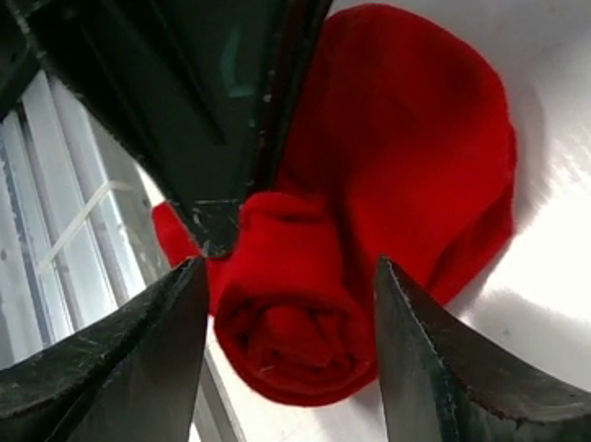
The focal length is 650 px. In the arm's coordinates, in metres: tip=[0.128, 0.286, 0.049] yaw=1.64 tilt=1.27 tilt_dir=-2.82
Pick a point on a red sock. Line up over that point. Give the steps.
Red sock: pixel (297, 322)
Spot straight below the gripper: (294, 277)
Gap right in the image ≈ -0.002 m
Gap up in the image ≈ -0.010 m
Image right, in the arm's axes = (cos(yaw), sin(yaw)) = (cos(1.64), sin(1.64)) = (-0.069, 0.998)
Image up, in the arm's axes = (-sin(yaw), cos(yaw)) = (-0.998, -0.069)
Move = gap right × image right + gap up × image up = -0.002 × (-0.069, 0.998) + (-0.010) × (-0.998, -0.069) = (0.010, -0.001) m
New position = tip + move = (0.128, 0.286) + (0.010, -0.001) = (0.138, 0.285) m
Length of the move = √(0.010² + (-0.001)²) = 0.010 m
Lined up before the move (within 0.02 m)? 0.010 < 0.02, so yes
